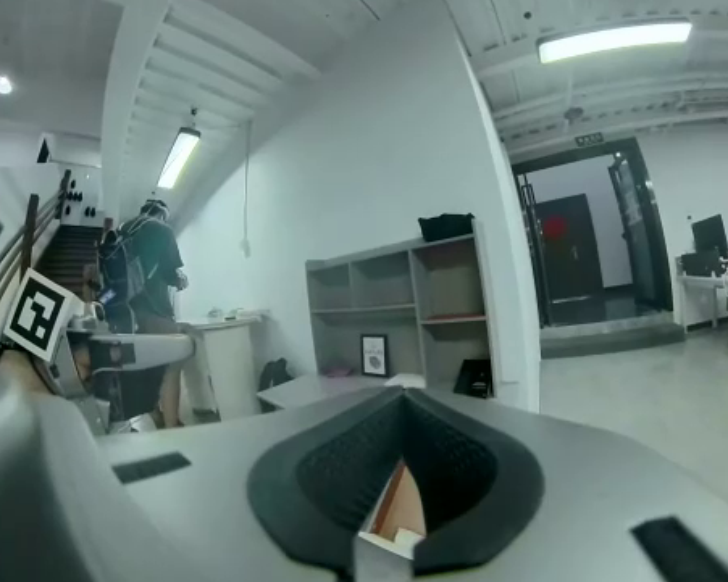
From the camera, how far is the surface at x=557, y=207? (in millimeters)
2831
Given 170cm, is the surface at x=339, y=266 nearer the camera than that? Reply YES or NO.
YES
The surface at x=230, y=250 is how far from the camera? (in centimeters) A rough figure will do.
215
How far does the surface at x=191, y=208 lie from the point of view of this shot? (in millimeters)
3085
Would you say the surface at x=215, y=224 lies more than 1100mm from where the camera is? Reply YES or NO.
YES
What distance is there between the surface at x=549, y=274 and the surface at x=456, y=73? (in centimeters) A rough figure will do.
348
